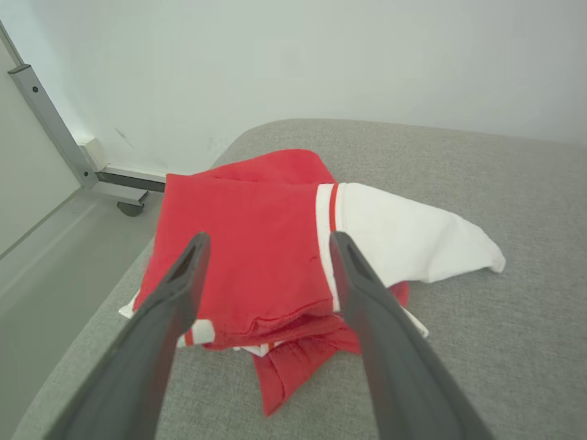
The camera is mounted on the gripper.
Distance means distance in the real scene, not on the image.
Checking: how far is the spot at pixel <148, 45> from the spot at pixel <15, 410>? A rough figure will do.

Roughly 28 in.

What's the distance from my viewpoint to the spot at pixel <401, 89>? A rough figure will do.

Roughly 20 in.

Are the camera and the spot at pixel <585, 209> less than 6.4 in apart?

Nope.

